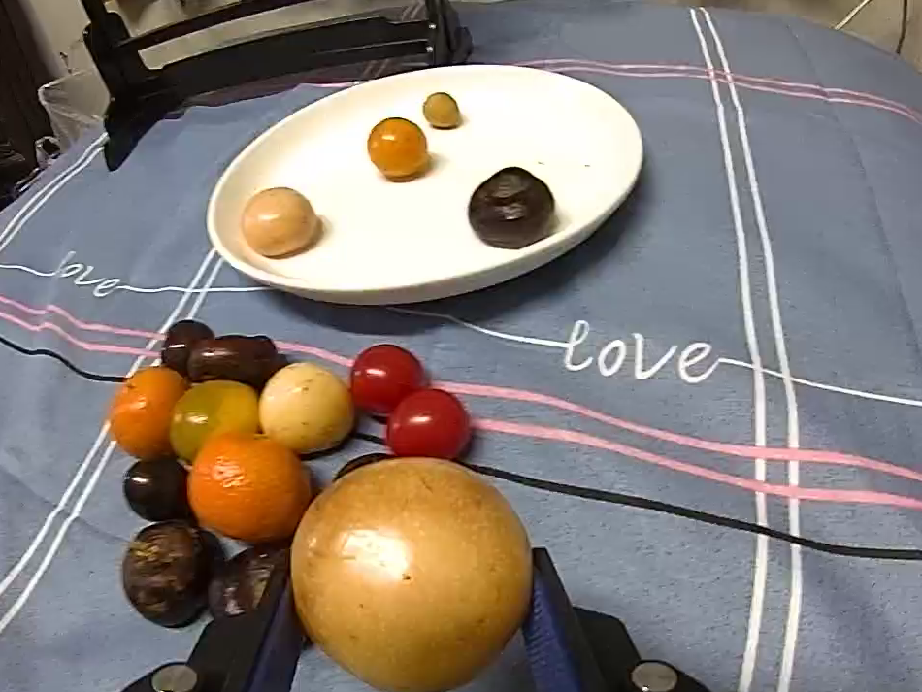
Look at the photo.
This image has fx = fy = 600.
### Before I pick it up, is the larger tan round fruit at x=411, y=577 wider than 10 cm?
Nope

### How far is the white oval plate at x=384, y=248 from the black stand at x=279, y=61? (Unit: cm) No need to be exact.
About 30 cm.

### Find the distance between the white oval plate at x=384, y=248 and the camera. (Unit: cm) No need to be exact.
31 cm or so.

